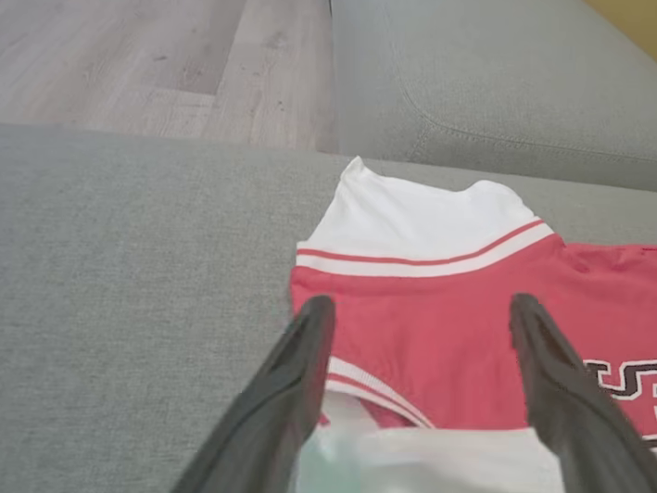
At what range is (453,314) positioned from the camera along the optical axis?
226 millimetres

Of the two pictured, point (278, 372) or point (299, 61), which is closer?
point (278, 372)

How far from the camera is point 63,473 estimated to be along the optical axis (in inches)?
6.75

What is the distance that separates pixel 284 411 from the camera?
0.076m

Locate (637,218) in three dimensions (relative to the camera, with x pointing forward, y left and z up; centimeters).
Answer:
(33.0, -25.0, 2.5)

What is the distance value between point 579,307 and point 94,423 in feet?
0.783

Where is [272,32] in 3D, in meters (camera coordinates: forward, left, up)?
(1.430, 0.159, 0.636)

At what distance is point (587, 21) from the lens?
78.2 centimetres

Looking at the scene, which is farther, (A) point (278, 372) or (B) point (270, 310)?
(B) point (270, 310)

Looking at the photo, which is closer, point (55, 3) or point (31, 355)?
point (31, 355)

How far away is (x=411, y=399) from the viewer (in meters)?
0.191

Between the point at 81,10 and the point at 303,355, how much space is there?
5.098 feet

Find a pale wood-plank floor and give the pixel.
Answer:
(58,20)

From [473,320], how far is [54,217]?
0.226 metres

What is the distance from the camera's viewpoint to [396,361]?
0.205 meters

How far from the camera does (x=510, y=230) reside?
27.1 centimetres

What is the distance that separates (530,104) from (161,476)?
520 mm

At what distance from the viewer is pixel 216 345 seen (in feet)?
0.694
